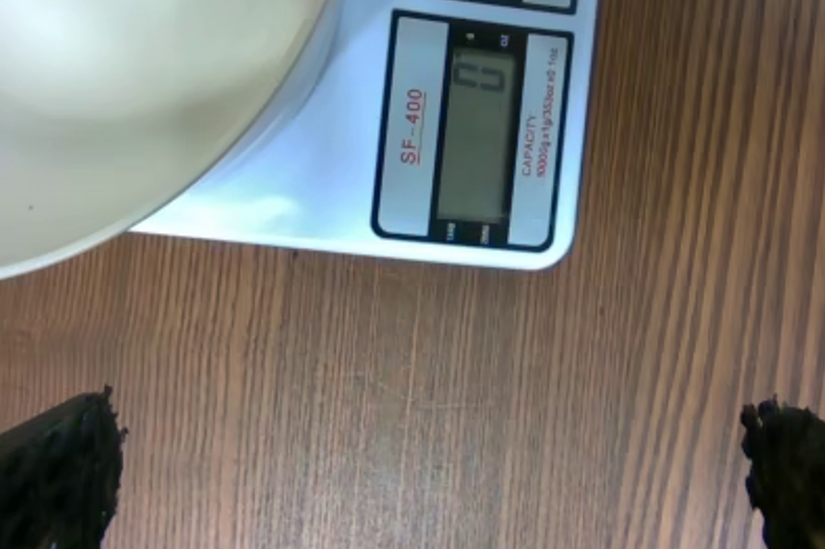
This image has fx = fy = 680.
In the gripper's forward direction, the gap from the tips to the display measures 12.3 cm.
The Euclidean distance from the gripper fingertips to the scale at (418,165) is 11.6 cm.
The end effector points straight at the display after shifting 0.9 cm to the right and 0.5 cm up.
